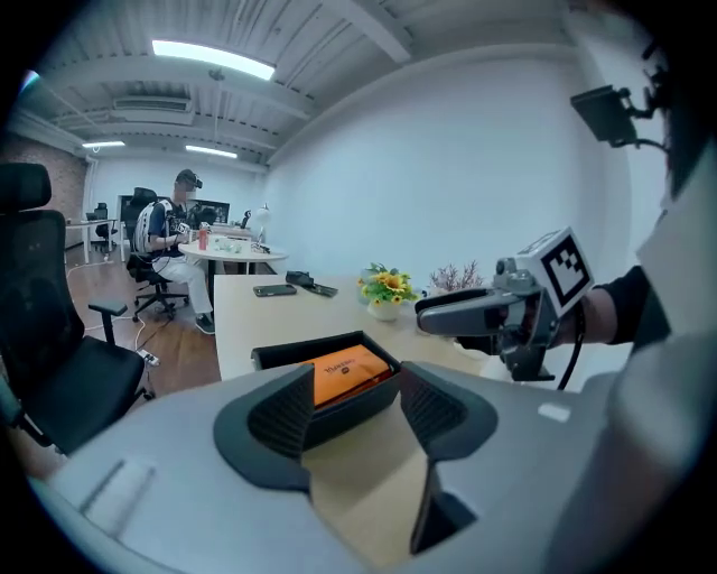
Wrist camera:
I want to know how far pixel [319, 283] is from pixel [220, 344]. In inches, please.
23.6 inches

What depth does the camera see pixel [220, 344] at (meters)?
0.302 meters

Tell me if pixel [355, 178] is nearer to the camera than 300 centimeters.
Yes

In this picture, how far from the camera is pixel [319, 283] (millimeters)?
874 millimeters

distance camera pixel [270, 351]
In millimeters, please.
224 millimeters

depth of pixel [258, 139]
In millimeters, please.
2690 millimeters

